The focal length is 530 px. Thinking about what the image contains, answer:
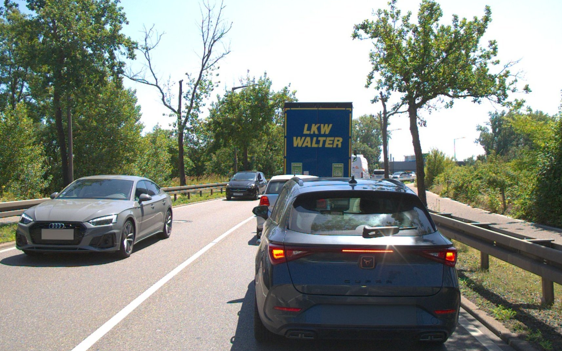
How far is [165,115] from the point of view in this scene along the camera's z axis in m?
27.3

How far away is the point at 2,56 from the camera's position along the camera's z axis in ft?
125

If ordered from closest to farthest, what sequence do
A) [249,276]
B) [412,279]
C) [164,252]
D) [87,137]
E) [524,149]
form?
[412,279] < [249,276] < [164,252] < [524,149] < [87,137]

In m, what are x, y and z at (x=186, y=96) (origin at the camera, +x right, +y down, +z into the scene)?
(-4.91, -3.90, 27.35)

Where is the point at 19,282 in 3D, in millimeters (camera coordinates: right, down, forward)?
(-3570, 1386, 7213)

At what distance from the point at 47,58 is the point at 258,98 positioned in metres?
24.8

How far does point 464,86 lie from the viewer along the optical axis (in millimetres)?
14252

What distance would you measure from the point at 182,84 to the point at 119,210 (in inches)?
764

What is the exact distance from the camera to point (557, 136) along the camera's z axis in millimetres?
13801

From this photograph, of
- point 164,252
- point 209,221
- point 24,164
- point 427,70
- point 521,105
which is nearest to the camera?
point 164,252

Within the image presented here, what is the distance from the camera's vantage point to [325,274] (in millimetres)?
3881

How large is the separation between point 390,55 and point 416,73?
4.40ft

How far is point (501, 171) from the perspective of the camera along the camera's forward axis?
22102mm

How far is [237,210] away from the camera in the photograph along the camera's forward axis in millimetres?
20559

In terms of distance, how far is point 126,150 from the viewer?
29640mm

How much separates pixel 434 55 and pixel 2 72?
38458 mm

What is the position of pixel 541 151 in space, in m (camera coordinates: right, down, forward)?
(6.63, -0.57, 13.51)

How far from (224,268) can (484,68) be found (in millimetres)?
9308

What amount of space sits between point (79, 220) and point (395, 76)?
10146 mm

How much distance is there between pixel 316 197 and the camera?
175 inches

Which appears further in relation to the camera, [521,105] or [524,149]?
[524,149]

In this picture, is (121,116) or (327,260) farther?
(121,116)
